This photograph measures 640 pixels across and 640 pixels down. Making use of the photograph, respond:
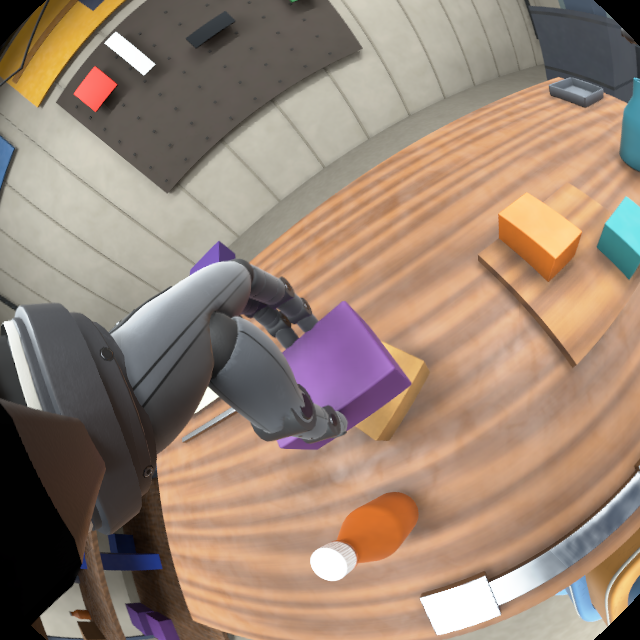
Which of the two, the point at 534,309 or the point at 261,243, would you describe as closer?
the point at 534,309

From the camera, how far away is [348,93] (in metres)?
1.798

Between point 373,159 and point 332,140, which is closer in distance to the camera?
point 373,159

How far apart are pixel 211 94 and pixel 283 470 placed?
8.484 ft

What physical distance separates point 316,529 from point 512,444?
0.270m

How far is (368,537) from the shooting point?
14.2 cm

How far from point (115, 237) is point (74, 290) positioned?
42.03 inches

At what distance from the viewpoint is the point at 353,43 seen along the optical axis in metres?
1.334

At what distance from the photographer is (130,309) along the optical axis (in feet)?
8.991

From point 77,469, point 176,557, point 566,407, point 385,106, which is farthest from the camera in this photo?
point 385,106

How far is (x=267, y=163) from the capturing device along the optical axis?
2.162 metres

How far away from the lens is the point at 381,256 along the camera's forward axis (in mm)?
412

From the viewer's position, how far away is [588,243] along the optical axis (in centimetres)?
20.0

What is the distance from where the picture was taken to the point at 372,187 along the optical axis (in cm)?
51.3

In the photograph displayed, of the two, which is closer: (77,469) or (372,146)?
(77,469)

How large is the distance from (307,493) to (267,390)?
300 millimetres

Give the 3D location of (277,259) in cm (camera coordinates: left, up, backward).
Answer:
(9.9, 14.1, -57.5)

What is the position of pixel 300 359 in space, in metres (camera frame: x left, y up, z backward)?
(0.015, -0.030, -0.190)

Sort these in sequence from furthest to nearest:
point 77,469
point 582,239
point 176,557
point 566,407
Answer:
1. point 176,557
2. point 582,239
3. point 566,407
4. point 77,469

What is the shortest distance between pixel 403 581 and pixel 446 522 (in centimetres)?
9.8

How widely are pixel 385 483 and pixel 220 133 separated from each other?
101.88 inches

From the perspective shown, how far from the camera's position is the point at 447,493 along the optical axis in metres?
0.212

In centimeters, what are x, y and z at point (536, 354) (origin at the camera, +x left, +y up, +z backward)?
(-25.5, -4.1, -22.1)
